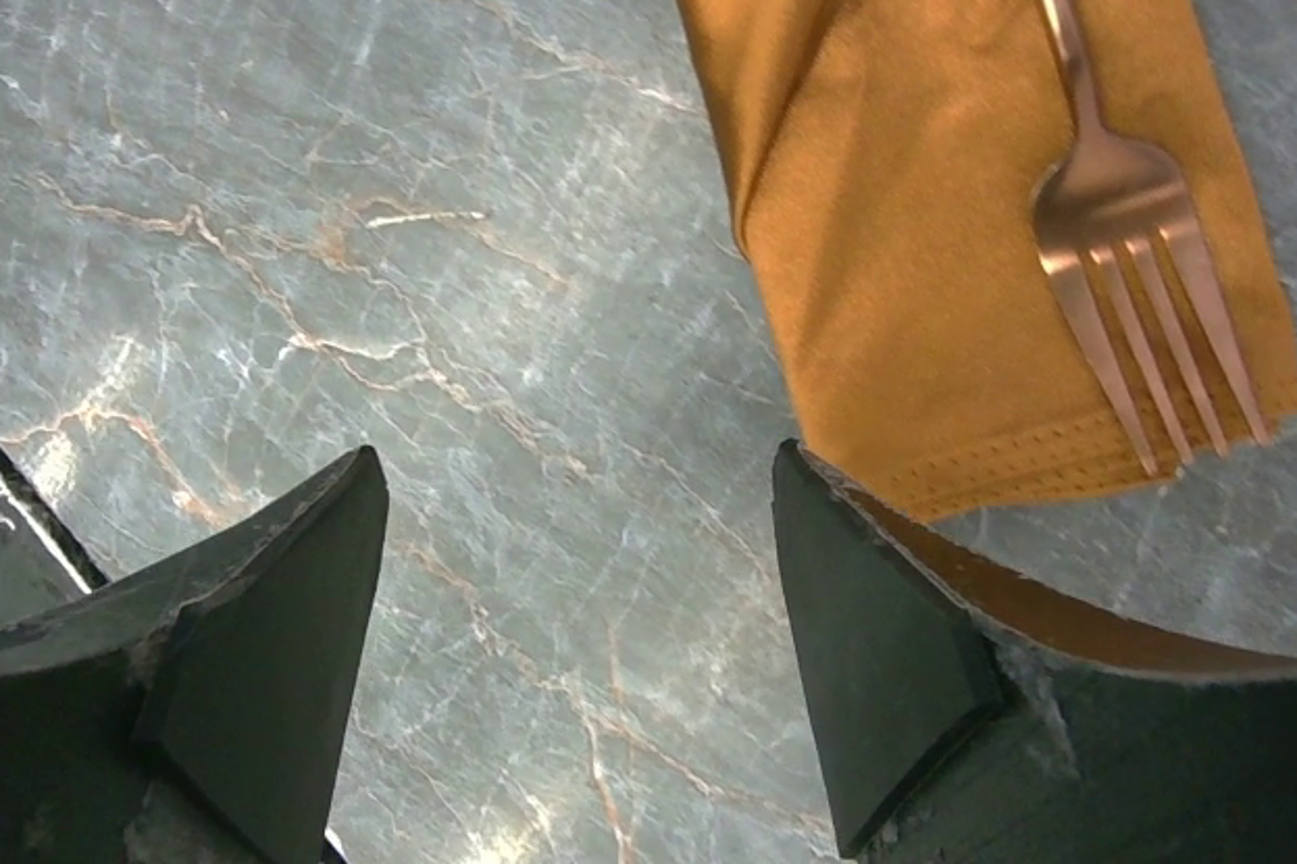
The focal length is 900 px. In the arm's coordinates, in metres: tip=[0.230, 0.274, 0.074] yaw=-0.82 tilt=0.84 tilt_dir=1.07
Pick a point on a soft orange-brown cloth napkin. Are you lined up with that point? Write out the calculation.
Soft orange-brown cloth napkin: pixel (869, 53)
Where the gripper would land if lowered vertically: (672, 412)
Gap right in the picture ≈ 0.043 m
Gap up in the picture ≈ 0.075 m
Picture right, in the arm's axes = (cos(yaw), sin(yaw)) = (cos(-0.82), sin(-0.82)) = (0.682, -0.731)
Picture up, in the arm's axes = (-sin(yaw), cos(yaw)) = (0.731, 0.682)
Move = gap right × picture right + gap up × picture up = 0.043 × (0.682, -0.731) + 0.075 × (0.731, 0.682) = (0.084, 0.020) m
Goal = tip + move = (0.230, 0.274) + (0.084, 0.020) = (0.314, 0.294) m
Length of the move = √(0.084² + 0.020²) = 0.086 m
Lined up (within 0.02 m)? 0.086 ≥ 0.02, so no
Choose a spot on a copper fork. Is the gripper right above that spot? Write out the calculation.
Copper fork: pixel (1114, 207)
Where the gripper would land if lowered vertically: (672, 412)
Gap right in the picture ≈ 0.087 m
Gap up in the picture ≈ 0.045 m
Picture right, in the arm's axes = (cos(yaw), sin(yaw)) = (cos(-0.82), sin(-0.82)) = (0.682, -0.731)
Picture up, in the arm's axes = (-sin(yaw), cos(yaw)) = (0.731, 0.682)
Move = gap right × picture right + gap up × picture up = 0.087 × (0.682, -0.731) + 0.045 × (0.731, 0.682) = (0.092, -0.033) m
Goal = tip + move = (0.230, 0.274) + (0.092, -0.033) = (0.322, 0.241) m
Length of the move = √(0.092² + (-0.033)²) = 0.098 m
Lined up (within 0.02 m)? 0.098 ≥ 0.02, so no
